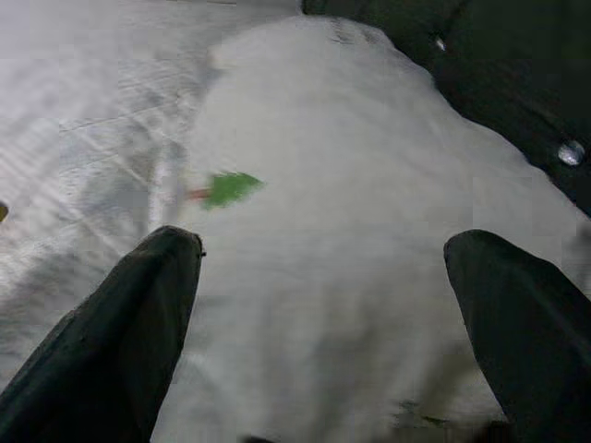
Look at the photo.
What is the depth value of pixel (116, 237)? Measure in m. Tell me briefly. It's about 0.416 m away.
Camera-to-pixel (231, 226) range? Measure in m. Tell me briefly. Its depth is about 0.264 m.
How far is pixel (389, 389) from me, looking through this camera? Measure in m. Tell me briefly. 0.261 m from the camera.
Which object, pixel (571, 92) or pixel (236, 373), has more distance to the camera? Tell me briefly. It would be pixel (571, 92).
